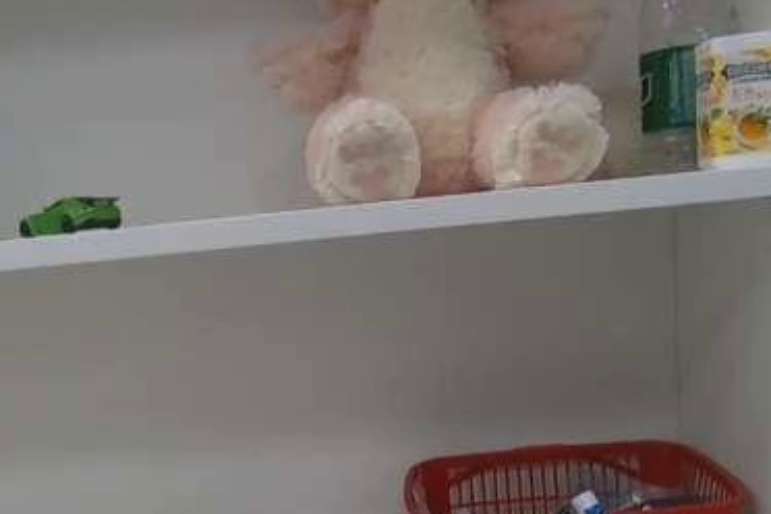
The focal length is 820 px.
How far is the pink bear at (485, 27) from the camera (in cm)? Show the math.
Real size ≈ 20.8 cm
Edge pixels: (308, 34), (603, 24)
Size in the image = sqrt((603 - 308)^2 + (34 - 24)^2) = 295 px
Distance = focal length * real size / size in the image = 820 * 20.8 / 295 = 57.8 cm
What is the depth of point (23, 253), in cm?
49.6
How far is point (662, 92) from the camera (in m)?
0.559
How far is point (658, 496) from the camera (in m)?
0.722
